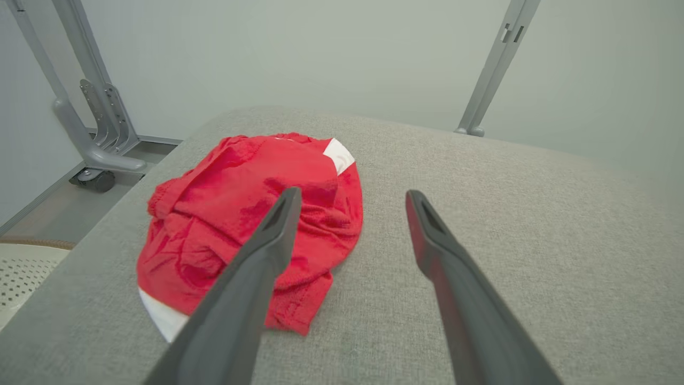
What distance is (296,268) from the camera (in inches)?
6.51

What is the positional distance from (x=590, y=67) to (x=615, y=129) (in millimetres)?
228

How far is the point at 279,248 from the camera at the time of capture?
81 millimetres

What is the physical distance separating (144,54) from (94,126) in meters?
0.329

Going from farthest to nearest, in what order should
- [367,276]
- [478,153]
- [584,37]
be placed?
1. [584,37]
2. [478,153]
3. [367,276]

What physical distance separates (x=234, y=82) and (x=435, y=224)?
71.4 centimetres

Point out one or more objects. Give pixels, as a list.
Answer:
- pale perforated basket (21, 272)

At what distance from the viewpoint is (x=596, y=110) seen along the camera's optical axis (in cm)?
65.7

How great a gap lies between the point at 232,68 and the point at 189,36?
0.114 metres

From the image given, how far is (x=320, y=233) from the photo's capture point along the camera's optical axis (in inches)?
7.67

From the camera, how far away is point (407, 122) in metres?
0.709

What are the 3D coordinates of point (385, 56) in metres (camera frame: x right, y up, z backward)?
(0.108, 0.300, -0.609)

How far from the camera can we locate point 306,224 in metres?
0.189

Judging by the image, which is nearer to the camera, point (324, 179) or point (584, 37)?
point (324, 179)

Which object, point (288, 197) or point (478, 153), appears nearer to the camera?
point (288, 197)

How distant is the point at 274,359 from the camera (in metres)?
0.159

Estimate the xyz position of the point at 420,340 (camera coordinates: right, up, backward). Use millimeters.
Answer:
(56, -107, -174)

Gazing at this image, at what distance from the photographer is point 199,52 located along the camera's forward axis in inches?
24.70
